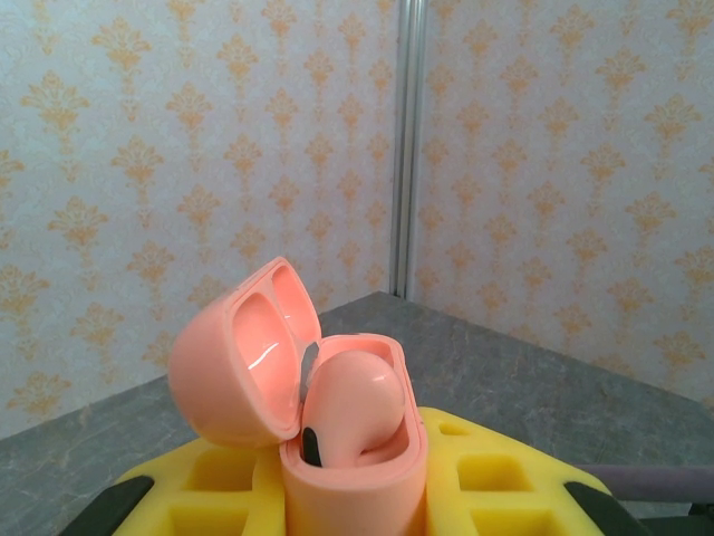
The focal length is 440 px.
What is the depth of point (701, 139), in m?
0.545
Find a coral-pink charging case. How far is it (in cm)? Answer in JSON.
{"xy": [237, 356], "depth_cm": 5.3}
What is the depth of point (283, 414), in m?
0.062
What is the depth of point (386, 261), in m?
0.901
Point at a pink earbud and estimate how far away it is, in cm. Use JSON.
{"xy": [353, 410], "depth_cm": 6.0}
